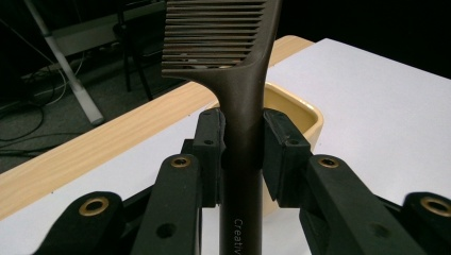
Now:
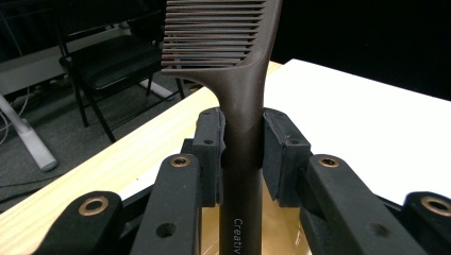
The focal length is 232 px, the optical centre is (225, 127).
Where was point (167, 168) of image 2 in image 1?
on the gripper
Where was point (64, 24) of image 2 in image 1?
out of view
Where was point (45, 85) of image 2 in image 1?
[95, 51]
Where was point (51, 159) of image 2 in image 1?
[99, 116]
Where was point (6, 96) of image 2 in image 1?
[67, 57]
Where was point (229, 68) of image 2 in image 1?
moved
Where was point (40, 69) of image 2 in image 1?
[95, 35]
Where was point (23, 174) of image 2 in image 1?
[77, 126]
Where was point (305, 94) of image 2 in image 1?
[332, 68]
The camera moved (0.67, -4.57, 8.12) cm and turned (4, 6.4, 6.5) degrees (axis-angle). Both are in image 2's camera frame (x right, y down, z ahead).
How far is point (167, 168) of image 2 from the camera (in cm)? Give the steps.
Same point in image 1: it moves with the camera, so can't triangulate
Depth ~ 7.1 cm
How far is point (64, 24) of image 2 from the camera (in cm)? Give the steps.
Same point in image 1: out of view, so can't triangulate
Depth ~ 72.2 cm
